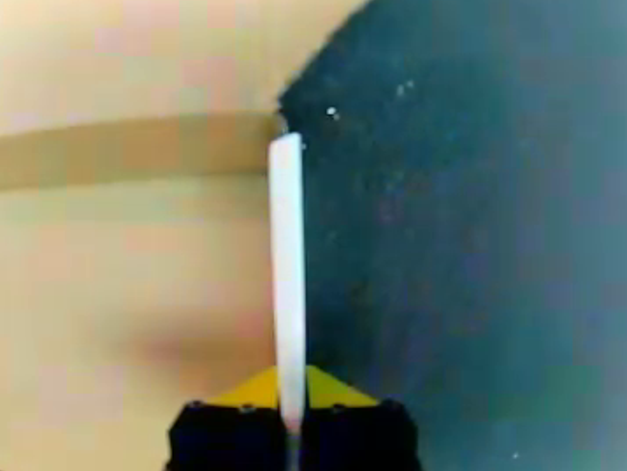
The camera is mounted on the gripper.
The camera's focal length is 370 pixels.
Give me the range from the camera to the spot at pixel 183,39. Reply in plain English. Measured from the camera, the spot at pixel 183,39 is 9.4 cm away.
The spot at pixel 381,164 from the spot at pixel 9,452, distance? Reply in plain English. The 3D distance between the spot at pixel 381,164 and the spot at pixel 9,452 comes to 19.7 cm.
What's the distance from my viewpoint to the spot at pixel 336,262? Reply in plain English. The spot at pixel 336,262 lies at roughly 10.5 cm from the camera.
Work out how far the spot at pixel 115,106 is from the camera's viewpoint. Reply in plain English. The depth at the spot at pixel 115,106 is 9.5 cm.
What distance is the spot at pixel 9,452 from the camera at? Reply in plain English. The estimated depth of the spot at pixel 9,452 from the camera is 10.1 cm.
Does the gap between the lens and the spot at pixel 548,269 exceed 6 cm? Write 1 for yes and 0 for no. 1
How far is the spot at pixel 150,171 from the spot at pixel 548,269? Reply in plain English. The distance from the spot at pixel 150,171 to the spot at pixel 548,269 is 13.2 cm.
